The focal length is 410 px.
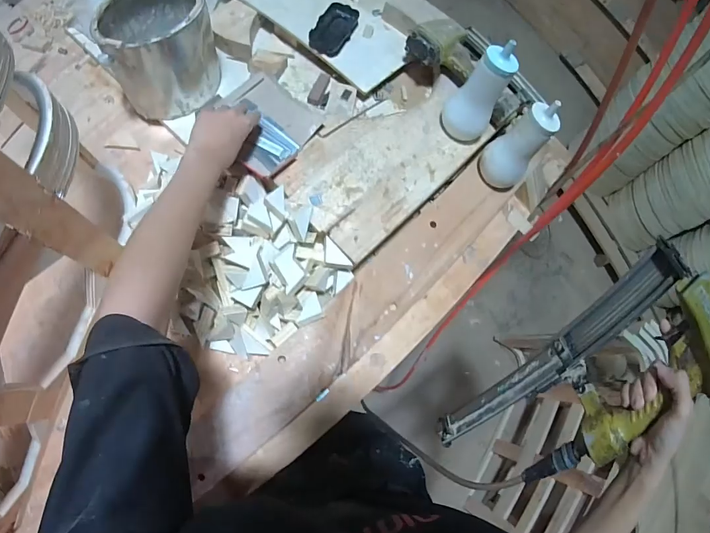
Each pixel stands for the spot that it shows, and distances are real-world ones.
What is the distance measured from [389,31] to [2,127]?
770 mm

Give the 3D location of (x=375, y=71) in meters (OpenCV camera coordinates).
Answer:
(0.049, -0.319, 0.623)

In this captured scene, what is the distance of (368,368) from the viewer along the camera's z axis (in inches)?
22.02

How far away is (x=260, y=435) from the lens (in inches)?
18.29

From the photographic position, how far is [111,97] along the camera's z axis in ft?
1.91

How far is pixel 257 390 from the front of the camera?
0.48 m

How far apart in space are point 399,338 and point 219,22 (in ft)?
1.95

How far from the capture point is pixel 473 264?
0.62 m

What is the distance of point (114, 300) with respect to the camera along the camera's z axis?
25.9 centimetres

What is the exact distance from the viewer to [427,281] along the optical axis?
0.56 meters

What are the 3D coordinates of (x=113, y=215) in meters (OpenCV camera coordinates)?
(-0.339, -0.081, 0.506)

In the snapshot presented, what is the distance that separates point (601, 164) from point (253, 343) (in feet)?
1.73

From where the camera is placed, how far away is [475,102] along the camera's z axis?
518 mm

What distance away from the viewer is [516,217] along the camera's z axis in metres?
0.66

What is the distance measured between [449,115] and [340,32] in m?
0.23

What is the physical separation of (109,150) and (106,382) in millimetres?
488

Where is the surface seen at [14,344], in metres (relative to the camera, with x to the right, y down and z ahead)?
(-0.534, 0.116, 0.472)

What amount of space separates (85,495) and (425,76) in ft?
2.51
